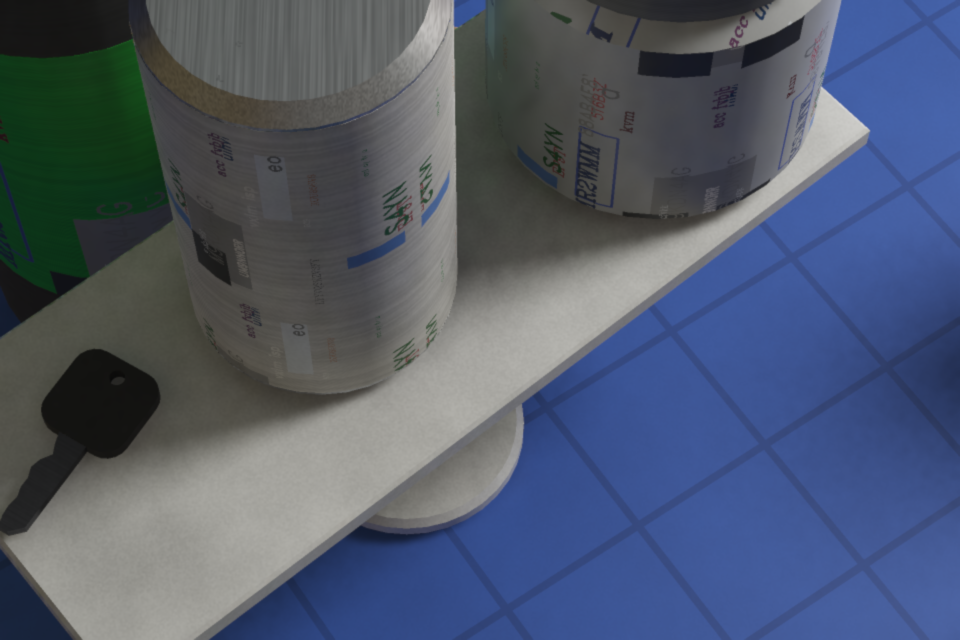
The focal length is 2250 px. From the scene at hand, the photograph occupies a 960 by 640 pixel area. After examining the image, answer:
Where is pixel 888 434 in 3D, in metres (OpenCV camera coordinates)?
(0.117, 0.033, 0.648)

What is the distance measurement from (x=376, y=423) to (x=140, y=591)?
0.226 ft

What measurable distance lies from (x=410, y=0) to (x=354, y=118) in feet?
0.092

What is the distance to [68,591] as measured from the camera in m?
0.522

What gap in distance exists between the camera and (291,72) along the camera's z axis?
444 millimetres

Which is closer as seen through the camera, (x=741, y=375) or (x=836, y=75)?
(x=741, y=375)

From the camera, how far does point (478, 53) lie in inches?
23.46

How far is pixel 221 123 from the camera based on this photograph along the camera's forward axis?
1.460ft

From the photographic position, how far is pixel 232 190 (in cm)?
46.7

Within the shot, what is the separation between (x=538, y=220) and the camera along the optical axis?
571mm

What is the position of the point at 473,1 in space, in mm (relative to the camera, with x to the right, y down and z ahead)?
(-2, -102, 723)

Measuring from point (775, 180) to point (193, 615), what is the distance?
185 millimetres

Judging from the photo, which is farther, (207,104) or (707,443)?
(707,443)

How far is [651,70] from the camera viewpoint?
1.670ft

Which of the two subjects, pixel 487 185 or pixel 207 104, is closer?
pixel 207 104

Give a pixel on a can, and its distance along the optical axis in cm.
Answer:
(308, 178), 45.8 cm

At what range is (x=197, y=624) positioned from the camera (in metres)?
0.518
